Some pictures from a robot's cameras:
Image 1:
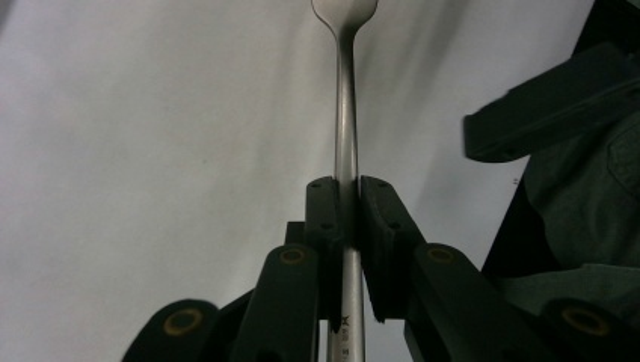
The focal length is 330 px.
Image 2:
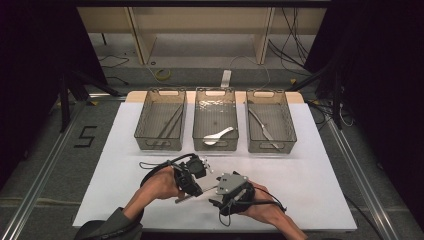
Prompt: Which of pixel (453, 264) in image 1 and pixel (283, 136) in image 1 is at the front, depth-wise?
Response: pixel (453, 264) in image 1

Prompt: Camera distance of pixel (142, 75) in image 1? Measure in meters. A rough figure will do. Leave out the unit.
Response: 0.14

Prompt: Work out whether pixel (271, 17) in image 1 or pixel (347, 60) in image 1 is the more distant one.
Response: pixel (271, 17) in image 1

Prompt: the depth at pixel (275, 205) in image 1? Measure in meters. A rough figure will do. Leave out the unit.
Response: 0.15

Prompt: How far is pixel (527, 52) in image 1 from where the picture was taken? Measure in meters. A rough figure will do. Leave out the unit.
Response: 0.16

